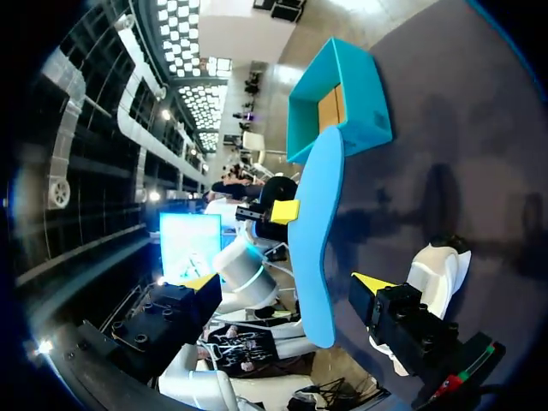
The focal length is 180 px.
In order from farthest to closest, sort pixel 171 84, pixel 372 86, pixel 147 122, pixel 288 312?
pixel 171 84 > pixel 147 122 > pixel 288 312 > pixel 372 86

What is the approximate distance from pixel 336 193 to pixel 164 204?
22.867ft

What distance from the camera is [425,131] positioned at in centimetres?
25.4

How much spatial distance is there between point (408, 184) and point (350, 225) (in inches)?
9.14

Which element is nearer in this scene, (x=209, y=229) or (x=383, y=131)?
(x=383, y=131)

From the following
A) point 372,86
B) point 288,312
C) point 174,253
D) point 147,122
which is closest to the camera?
point 372,86

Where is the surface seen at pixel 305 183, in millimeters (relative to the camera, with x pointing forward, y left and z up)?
(198, -21, 30)

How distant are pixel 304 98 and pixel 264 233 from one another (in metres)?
0.616

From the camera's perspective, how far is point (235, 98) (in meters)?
6.005

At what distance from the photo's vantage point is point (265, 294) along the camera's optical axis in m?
0.400

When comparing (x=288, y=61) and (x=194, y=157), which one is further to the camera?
(x=194, y=157)

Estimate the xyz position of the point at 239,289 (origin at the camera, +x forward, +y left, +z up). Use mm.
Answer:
(384, 110, -186)

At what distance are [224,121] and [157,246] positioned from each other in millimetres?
5205

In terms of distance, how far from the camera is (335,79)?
488 millimetres

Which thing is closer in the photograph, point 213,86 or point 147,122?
point 147,122

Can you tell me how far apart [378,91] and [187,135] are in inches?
302.06

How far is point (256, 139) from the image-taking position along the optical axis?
2827 millimetres

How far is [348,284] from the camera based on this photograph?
0.499m

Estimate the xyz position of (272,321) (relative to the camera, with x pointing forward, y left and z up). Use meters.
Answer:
(2.684, 0.231, -1.914)

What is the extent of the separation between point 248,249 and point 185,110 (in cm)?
787.6

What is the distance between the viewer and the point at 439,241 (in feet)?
0.779

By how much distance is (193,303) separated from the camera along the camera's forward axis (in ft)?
0.232

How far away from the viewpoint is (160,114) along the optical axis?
15.343ft
